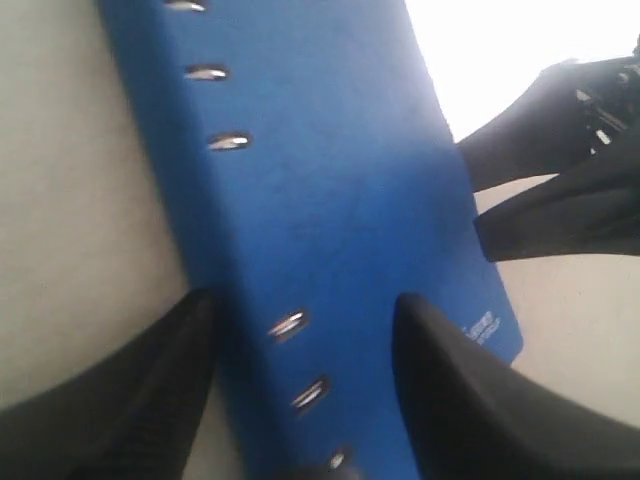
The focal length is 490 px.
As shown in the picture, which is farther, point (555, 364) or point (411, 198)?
point (555, 364)

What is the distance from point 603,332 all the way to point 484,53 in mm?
222

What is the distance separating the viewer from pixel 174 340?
0.295ft

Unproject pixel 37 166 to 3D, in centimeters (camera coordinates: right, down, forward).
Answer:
(-6.9, -1.3, 12.2)

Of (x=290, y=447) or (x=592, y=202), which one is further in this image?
(x=592, y=202)

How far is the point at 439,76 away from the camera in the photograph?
286mm

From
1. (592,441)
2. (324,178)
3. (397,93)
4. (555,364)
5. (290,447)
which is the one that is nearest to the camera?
(592,441)

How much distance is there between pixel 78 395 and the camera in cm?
7.0

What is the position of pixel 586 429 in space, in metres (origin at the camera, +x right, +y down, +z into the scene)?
(0.035, 0.027, 0.064)

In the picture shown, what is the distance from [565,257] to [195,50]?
0.321 meters

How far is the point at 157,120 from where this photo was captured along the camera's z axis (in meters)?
0.126

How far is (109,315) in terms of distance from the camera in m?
0.125

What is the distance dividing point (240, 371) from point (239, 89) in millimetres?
71

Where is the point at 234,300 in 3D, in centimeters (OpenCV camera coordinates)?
(-2.0, 2.0, 11.8)

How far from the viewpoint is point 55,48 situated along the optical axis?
133mm

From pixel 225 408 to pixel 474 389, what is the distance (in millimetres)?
78

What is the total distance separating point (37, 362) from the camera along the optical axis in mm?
112

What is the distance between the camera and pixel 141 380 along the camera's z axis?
7.5 centimetres

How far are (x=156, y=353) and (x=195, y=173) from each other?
0.048m

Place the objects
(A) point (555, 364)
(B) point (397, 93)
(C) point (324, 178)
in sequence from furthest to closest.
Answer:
(A) point (555, 364) > (B) point (397, 93) > (C) point (324, 178)

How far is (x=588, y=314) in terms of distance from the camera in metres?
0.357

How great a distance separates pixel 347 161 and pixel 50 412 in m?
0.106
